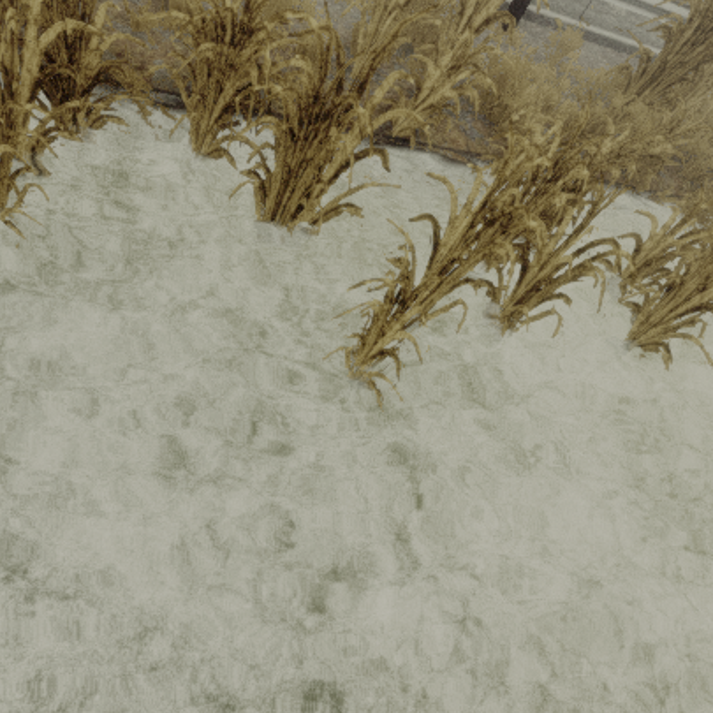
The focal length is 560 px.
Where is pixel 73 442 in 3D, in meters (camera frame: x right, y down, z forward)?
(-1.57, 0.48, 3.02)

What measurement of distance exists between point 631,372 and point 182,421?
421 centimetres

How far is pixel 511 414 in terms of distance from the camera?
4.53 metres

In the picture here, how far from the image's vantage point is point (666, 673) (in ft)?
12.2

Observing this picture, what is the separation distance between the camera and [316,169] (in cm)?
369

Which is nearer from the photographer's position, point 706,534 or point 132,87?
point 132,87

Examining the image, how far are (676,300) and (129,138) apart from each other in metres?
4.61

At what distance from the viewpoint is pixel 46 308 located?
3.41 meters

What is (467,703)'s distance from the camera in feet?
10.2

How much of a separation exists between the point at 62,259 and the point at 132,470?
1.60 metres

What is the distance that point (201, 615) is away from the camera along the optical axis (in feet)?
9.20

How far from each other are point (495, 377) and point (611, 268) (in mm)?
1958

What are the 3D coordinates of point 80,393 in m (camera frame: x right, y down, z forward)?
(-1.62, 0.22, 3.19)

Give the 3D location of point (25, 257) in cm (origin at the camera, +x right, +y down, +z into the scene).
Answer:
(-218, -65, 355)

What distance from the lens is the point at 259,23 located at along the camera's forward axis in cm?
328

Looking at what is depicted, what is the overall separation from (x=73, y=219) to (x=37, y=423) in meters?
1.65

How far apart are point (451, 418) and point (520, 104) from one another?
3698 millimetres

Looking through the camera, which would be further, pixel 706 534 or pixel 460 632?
pixel 706 534

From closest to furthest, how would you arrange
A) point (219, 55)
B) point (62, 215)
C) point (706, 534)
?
point (219, 55) < point (62, 215) < point (706, 534)

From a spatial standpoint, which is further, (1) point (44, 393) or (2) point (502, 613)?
(2) point (502, 613)

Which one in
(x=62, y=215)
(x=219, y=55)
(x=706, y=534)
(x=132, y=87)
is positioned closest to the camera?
(x=219, y=55)

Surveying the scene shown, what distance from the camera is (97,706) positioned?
2423 millimetres

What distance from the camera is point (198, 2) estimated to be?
3.24 meters
